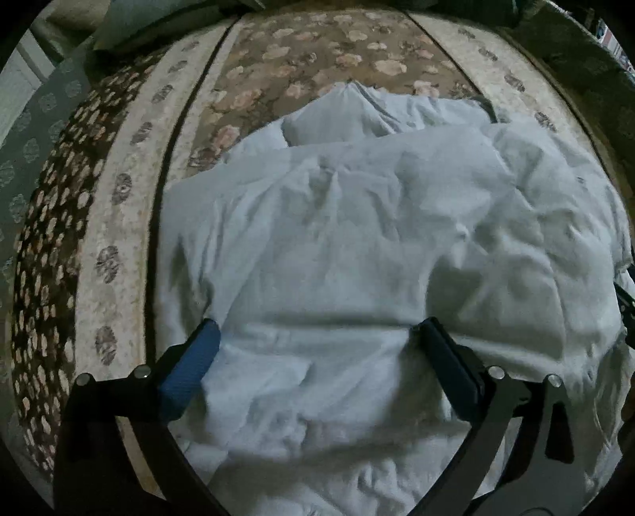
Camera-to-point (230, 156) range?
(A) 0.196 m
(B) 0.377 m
A
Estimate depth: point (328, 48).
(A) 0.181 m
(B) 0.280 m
B
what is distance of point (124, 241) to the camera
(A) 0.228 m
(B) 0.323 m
A
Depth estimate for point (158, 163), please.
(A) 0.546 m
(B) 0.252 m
B
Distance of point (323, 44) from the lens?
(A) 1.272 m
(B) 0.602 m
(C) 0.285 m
C
